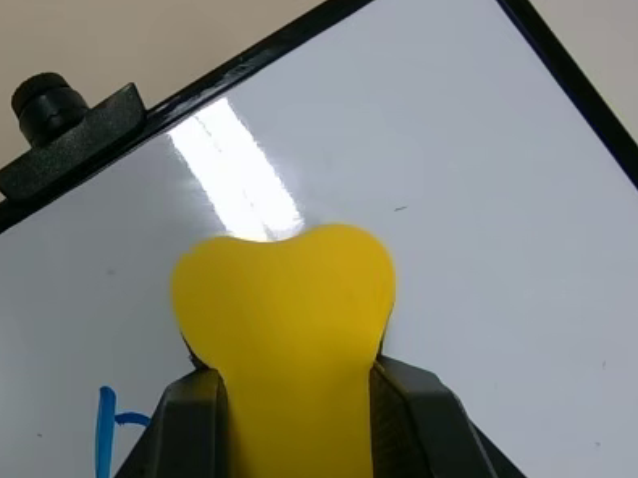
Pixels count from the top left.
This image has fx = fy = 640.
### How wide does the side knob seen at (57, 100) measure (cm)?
Roughly 1.1 centimetres.

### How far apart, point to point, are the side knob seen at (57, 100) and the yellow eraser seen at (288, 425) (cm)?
approx 6.6 centimetres

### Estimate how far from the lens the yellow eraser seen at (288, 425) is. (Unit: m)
Looks like 0.096 metres.

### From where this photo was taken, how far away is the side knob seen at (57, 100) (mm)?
107 millimetres or so.

